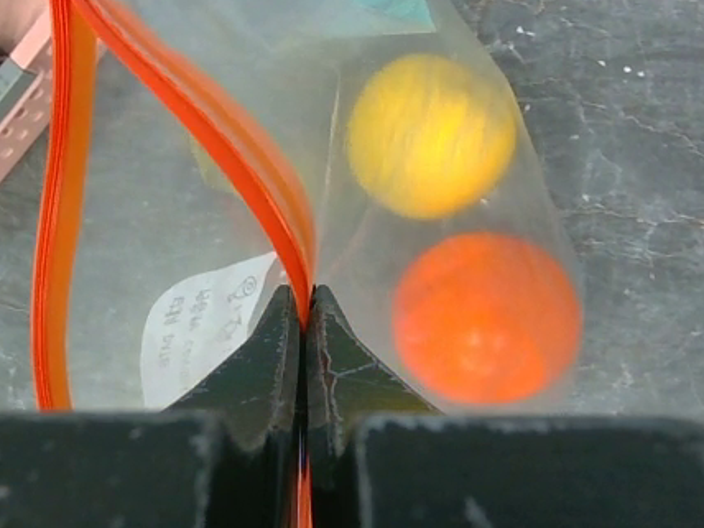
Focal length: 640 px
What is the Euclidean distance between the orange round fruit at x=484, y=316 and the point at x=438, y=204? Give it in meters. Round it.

0.07 meters

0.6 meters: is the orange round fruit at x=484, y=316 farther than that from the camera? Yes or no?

no

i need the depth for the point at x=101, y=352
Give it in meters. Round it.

0.39 meters

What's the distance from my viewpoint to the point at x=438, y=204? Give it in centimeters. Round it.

35 centimeters

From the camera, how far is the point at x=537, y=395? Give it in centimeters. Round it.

37 centimeters

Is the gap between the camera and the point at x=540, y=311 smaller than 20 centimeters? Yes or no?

no

